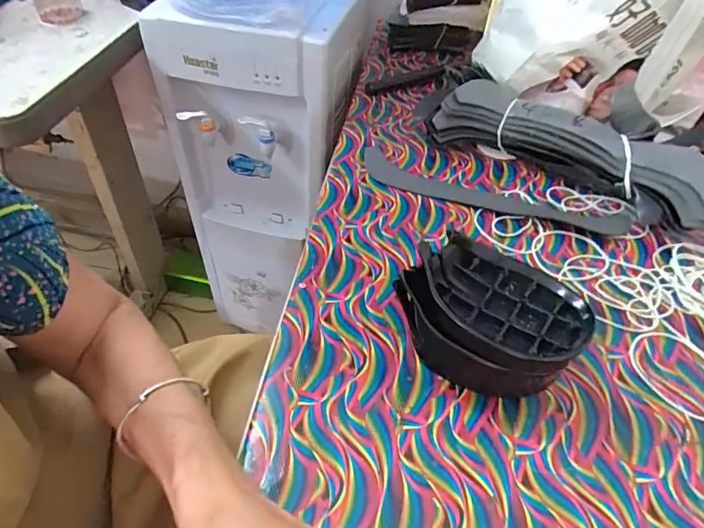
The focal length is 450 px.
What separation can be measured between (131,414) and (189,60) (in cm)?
55.3

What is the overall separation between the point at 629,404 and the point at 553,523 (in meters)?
0.123

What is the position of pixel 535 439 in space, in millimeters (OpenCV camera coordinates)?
(135, 130, 348)

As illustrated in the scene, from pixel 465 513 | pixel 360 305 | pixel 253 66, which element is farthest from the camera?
pixel 253 66

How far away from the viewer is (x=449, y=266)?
358 mm

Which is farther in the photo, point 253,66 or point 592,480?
point 253,66

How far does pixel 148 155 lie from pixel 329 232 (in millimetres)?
993

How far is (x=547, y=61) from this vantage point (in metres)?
0.578

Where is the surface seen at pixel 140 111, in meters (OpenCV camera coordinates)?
(-0.536, -0.385, 1.107)

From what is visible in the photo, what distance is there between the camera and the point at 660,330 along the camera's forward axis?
427 millimetres

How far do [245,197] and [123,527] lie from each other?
62.4 cm

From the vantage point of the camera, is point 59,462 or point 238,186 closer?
point 59,462

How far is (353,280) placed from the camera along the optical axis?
43.8 cm

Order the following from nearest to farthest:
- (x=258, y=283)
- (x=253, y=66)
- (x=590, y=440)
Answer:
1. (x=590, y=440)
2. (x=253, y=66)
3. (x=258, y=283)

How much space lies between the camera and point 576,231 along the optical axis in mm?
505

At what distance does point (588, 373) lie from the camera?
1.273ft

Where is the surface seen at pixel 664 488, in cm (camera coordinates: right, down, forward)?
(21.7, 15.7, 33.4)

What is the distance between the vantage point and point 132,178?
3.646 feet

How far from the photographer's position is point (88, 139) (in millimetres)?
826

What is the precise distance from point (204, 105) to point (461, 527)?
694mm

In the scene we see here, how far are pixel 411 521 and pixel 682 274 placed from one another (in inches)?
14.71

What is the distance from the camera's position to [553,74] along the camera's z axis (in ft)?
1.911
